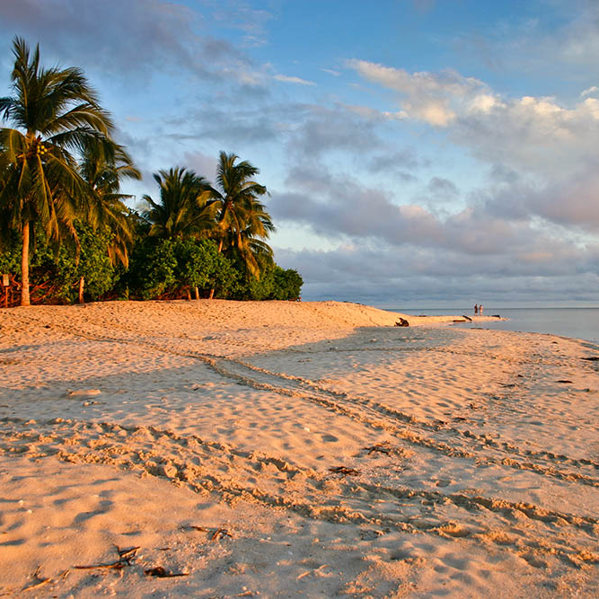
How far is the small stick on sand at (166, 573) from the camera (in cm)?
293.7
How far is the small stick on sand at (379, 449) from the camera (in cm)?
582.2
